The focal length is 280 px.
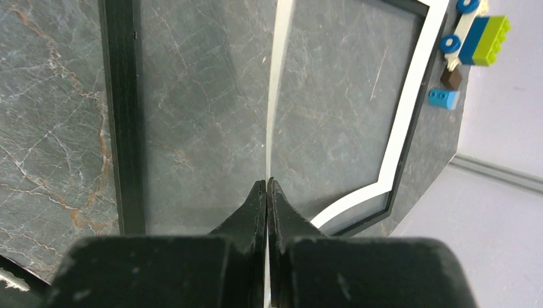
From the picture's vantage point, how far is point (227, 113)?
234 millimetres

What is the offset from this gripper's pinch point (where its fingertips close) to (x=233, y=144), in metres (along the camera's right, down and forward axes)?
(-0.031, -0.027, 0.099)

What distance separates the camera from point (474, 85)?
23.37 inches

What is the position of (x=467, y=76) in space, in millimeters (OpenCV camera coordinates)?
(408, -161, 566)

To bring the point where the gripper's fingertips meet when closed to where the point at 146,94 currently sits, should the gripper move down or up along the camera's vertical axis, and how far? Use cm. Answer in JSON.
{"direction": "up", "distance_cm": 5.8}

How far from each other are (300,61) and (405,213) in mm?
480

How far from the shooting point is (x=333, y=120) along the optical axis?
330 millimetres

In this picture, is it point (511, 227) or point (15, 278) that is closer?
point (15, 278)

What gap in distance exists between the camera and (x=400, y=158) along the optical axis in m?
0.464

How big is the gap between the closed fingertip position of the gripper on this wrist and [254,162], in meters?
0.124

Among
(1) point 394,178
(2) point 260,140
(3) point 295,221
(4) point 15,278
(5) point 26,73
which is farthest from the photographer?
(1) point 394,178

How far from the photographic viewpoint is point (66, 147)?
17.0cm

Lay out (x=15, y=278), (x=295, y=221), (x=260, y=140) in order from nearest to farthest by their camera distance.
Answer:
(x=295, y=221) → (x=15, y=278) → (x=260, y=140)

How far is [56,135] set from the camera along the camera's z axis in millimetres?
165

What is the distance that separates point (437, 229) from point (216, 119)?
0.587 m

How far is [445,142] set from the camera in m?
0.615

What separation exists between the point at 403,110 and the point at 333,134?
6.19 inches

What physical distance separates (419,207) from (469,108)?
25.5 centimetres

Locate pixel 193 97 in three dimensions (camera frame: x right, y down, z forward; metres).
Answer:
(-0.058, -0.044, 0.210)

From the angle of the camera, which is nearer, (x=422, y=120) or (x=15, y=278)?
(x=15, y=278)

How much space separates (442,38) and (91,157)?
502mm

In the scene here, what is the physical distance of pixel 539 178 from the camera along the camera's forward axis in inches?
23.92

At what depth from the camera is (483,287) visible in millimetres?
499

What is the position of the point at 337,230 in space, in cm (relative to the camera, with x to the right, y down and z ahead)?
(10.2, 11.5, 42.0)

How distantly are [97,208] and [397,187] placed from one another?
0.455 metres

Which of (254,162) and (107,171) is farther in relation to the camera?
(254,162)

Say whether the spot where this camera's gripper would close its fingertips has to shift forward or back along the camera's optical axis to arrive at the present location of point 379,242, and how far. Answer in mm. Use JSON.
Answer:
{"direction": "back", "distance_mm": 116}
